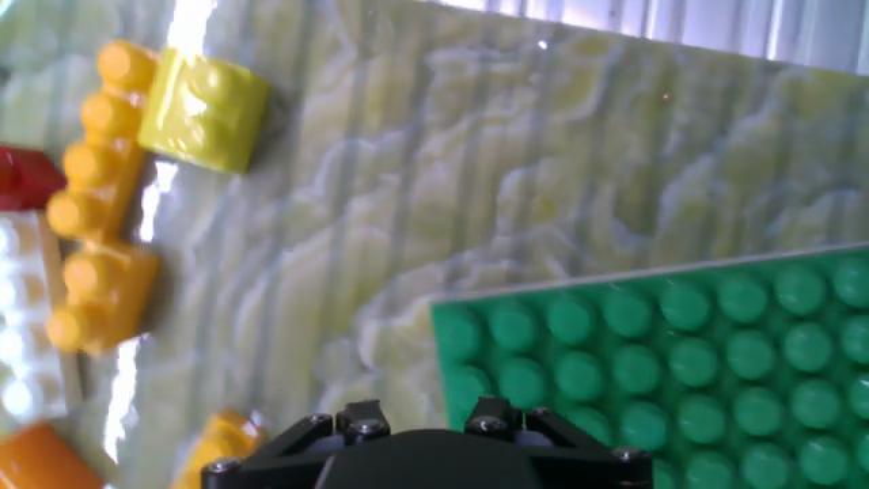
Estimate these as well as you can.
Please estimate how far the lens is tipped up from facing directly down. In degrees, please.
3

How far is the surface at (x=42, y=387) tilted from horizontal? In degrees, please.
43

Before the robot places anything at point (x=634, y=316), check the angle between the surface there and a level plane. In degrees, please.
8

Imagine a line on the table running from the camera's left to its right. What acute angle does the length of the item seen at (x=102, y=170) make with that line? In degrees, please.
71

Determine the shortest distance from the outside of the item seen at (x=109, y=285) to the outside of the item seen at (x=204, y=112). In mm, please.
60

